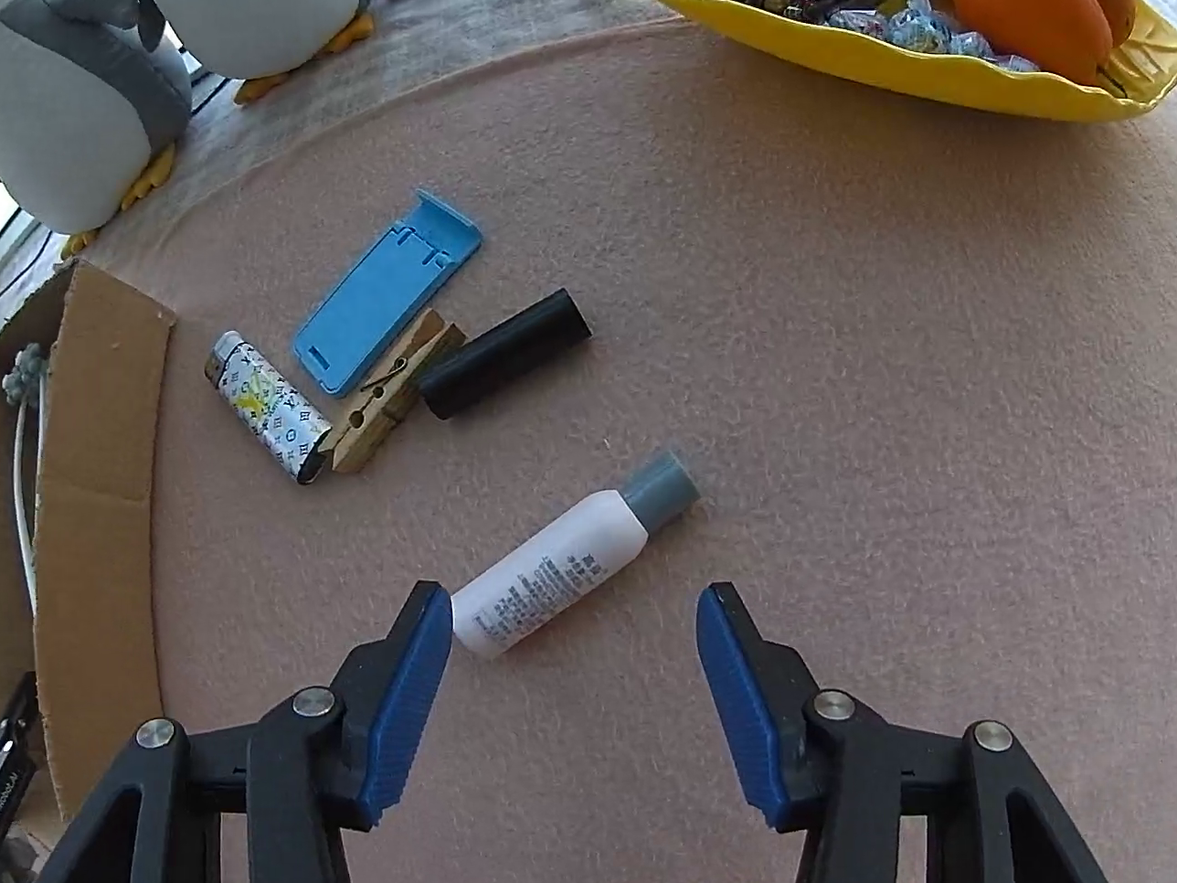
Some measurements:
<question>If the grey cap at 661,492 and the wooden clothespin traded places, would the wooden clothespin end up to the left or right of the grey cap at 661,492?</question>
<answer>right</answer>
<question>If the hand sits mid-frame, which side of it, left or right, has less room to spare because of the box at 95,508?</question>
<answer>left</answer>
<question>Which way must the camera pan, right or left, for the wooden clothespin to arrive at the middle of the frame?</question>
<answer>left</answer>
